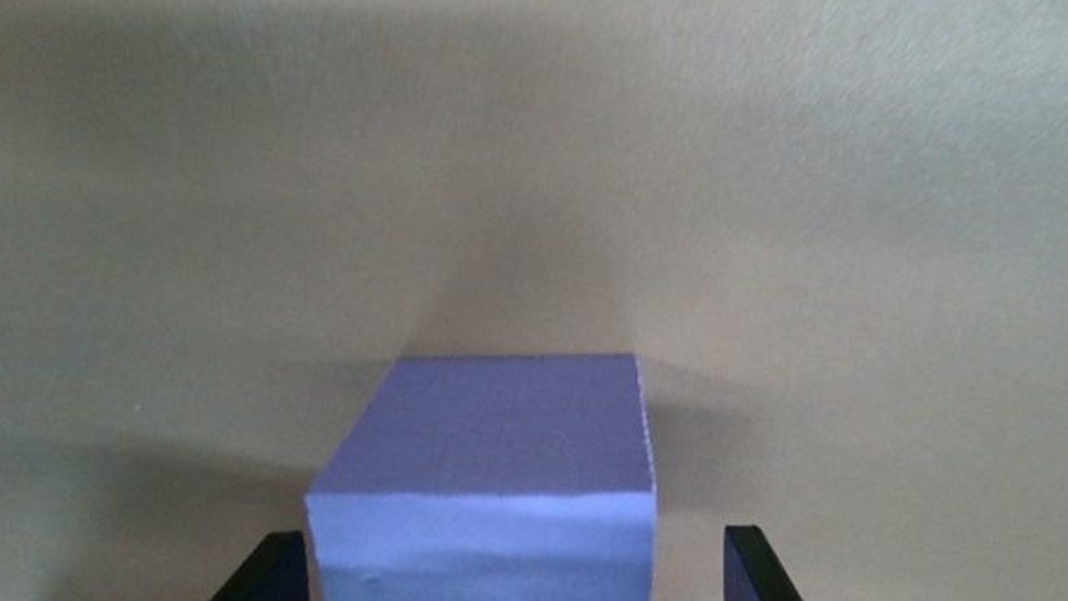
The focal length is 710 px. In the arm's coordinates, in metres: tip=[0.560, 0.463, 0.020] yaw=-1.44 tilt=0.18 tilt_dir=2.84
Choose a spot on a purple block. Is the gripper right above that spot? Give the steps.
Purple block: pixel (495, 548)
Where the gripper would land: (516, 541)
Offset right in the picture ≈ 0.003 m
Offset up in the picture ≈ 0.029 m
Picture right, in the arm's axes = (cos(yaw), sin(yaw)) = (cos(-1.44), sin(-1.44)) = (0.130, -0.991)
Picture up, in the arm's axes = (-sin(yaw), cos(yaw)) = (0.991, 0.130)
Move = offset right × picture right + offset up × picture up = 0.003 × (0.130, -0.991) + 0.029 × (0.991, 0.130) = (0.029, 0.001) m
Goal = tip + move = (0.560, 0.463) + (0.029, 0.001) = (0.589, 0.464) m
Length of the move = √(0.029² + 0.001²) = 0.029 m
Lined up (within 0.02 m)? 0.029 ≥ 0.02, so no
